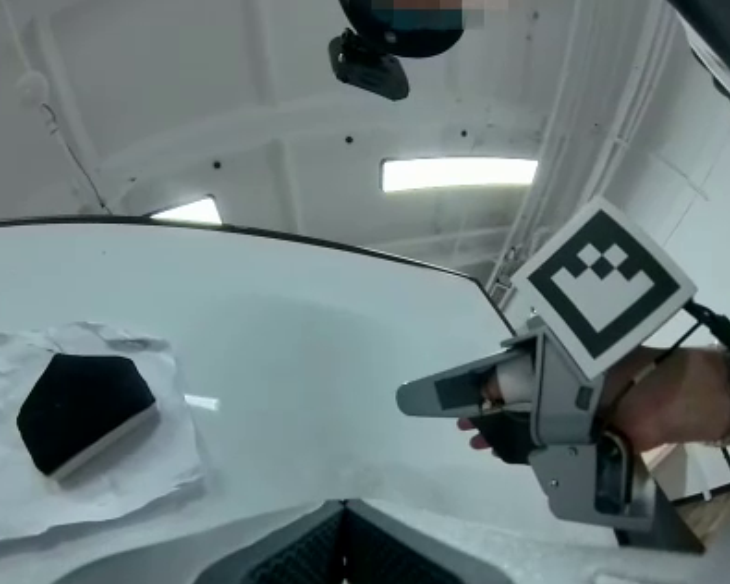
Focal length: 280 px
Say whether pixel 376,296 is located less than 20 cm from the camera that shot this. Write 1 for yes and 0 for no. 0
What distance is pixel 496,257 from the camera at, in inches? 138.0 in
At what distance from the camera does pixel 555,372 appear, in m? 0.115 m
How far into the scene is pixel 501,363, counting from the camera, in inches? 5.8 in
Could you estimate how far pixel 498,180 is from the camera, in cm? 194.1 cm
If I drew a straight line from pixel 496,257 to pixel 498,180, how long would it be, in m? 1.757 m
